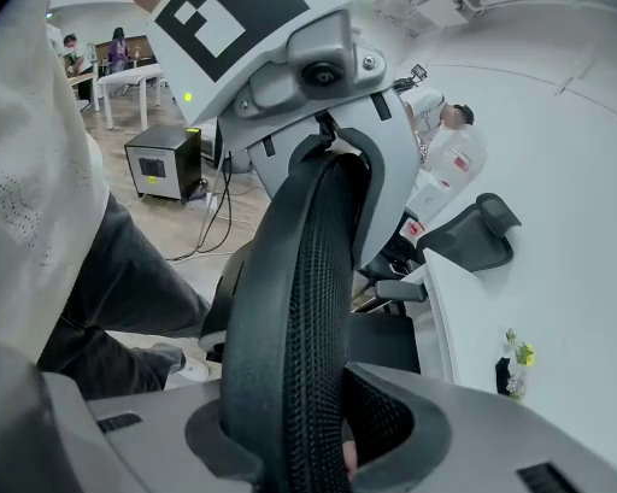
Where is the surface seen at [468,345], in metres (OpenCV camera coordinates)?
(0.647, 0.379, 0.518)

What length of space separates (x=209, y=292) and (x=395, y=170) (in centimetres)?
136.2

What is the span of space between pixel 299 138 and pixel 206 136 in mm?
2317

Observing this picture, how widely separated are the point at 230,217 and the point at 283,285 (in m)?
1.713

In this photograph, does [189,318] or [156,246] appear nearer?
[189,318]

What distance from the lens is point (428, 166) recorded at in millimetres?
1507

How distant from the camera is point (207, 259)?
130.7 centimetres

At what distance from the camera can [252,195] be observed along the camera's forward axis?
73.99 inches

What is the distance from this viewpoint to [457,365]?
44.1 cm

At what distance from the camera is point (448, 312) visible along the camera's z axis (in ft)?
1.899

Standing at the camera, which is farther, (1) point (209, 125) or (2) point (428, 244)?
(1) point (209, 125)

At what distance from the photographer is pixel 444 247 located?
120.0cm

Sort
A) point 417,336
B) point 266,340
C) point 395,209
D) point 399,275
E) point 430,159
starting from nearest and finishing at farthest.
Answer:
point 266,340 < point 395,209 < point 399,275 < point 417,336 < point 430,159

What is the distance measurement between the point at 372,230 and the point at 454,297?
83.4 centimetres

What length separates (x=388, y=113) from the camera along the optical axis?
9.5cm

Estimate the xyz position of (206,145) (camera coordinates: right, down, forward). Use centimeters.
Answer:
(-113.7, -116.1, 183.2)

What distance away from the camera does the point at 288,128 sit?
0.116 meters

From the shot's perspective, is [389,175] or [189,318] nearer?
[389,175]

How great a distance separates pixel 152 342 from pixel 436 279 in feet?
5.434

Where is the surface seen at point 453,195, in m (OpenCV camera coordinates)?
(1.340, -0.514, 1.425)

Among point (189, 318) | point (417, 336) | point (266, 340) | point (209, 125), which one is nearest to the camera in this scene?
point (266, 340)

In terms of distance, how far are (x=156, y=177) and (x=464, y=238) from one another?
7.907ft

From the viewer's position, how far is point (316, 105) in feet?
0.340
